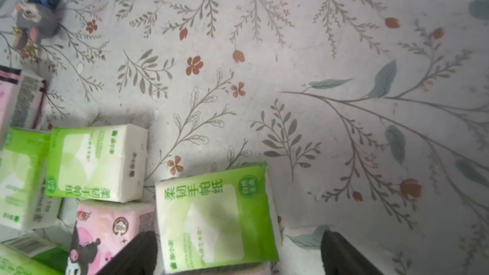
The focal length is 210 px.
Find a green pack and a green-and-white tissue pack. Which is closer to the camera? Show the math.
Green pack: pixel (217, 216), depth ≈ 12.5 cm
Green-and-white tissue pack: pixel (18, 206), depth ≈ 16.3 cm
Compare the depths: 12.5 < 16.3
Closer to the camera: green pack
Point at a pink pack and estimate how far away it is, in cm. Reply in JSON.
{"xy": [108, 222], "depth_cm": 14.0}
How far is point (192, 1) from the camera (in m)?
0.188
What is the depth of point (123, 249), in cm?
8.0
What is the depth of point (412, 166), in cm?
12.8
